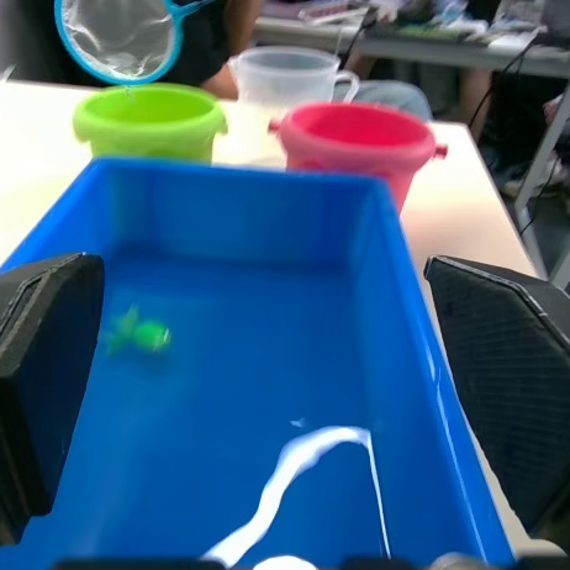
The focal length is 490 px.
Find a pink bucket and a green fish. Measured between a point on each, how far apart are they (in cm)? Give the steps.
Pink bucket: pixel (344, 148), depth ~ 33.1 cm
Green fish: pixel (149, 336), depth ~ 28.1 cm
Gap across the image ~ 17.5 cm
Depth gap = 33.1 - 28.1 = 5.0 cm
Total distance = sqrt(gap across the image**2 + depth gap**2) = sqrt(17.5**2 + 5.0**2) = 18.2 cm
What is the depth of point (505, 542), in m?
0.130
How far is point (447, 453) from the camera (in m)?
0.156
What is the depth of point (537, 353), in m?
0.065
